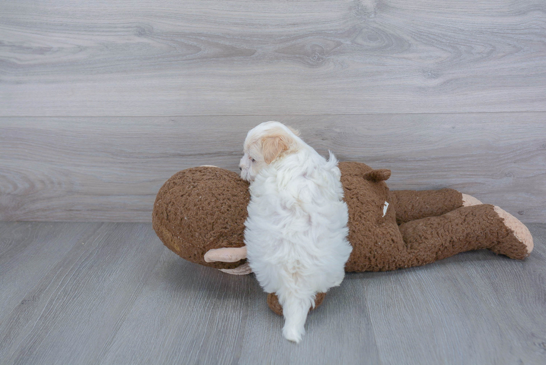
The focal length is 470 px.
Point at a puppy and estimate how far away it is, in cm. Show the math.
Position in the image: (294, 220)
Edge pixels: (281, 123), (301, 339)
Span in pixels = sqrt((301 - 281)**2 + (339 - 123)**2) = 217 px
True span ~ 26.1 cm
Depth = focal length * true span / span in pixels = 470 * 26.1 / 217 = 56.5 cm
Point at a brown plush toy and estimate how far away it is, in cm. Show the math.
Position in the image: (372, 223)
Edge pixels: (152, 215), (528, 232)
Span in pixels = sqrt((528 - 152)**2 + (232 - 215)**2) = 376 px
True span ~ 51.3 cm
Depth = focal length * true span / span in pixels = 470 * 51.3 / 376 = 64.1 cm
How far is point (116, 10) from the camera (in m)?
0.72
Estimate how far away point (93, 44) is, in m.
0.74
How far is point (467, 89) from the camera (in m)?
0.73
